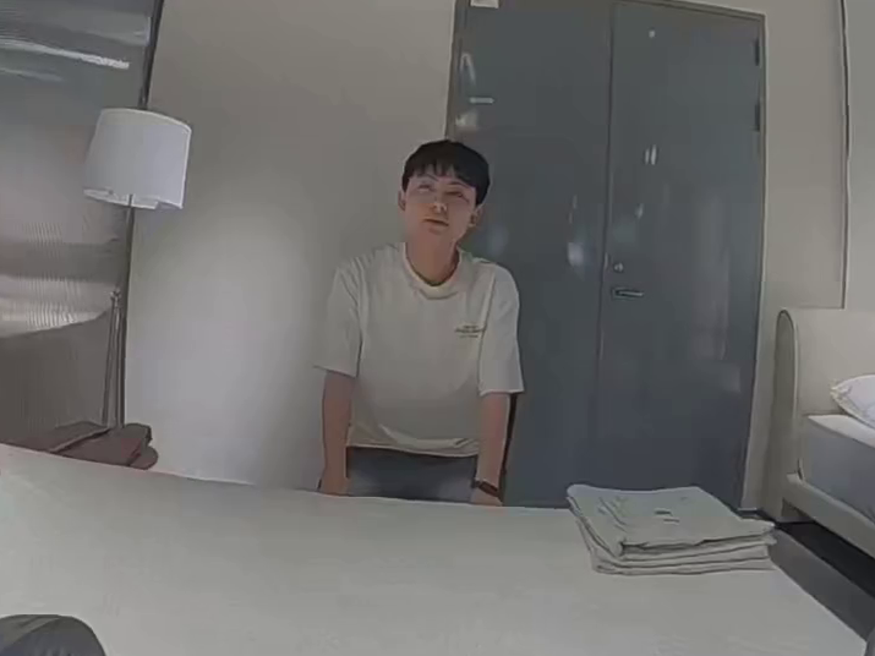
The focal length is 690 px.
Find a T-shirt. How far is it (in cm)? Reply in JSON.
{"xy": [424, 350], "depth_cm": 149.9}
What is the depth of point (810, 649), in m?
0.730
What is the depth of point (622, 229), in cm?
292.6
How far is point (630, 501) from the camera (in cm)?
124.6
